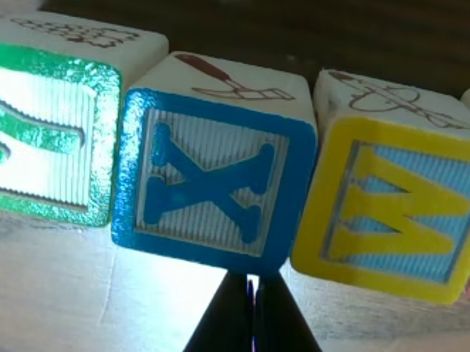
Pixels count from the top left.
> Is the green-faced block @ (x=39, y=68)'s pixel x-coordinate less than half the image width?
a. yes b. no
a
> In image pixel coordinates, with x growing rightward, does the green-faced block @ (x=39, y=68) have a larger x value than the blue block @ (x=215, y=158)?
a. no b. yes
a
> In a mirrored copy of the camera image, which side of the yellow-orange block @ (x=416, y=171) would the blue block @ (x=215, y=158) appear on: right or left?
a. right b. left
a
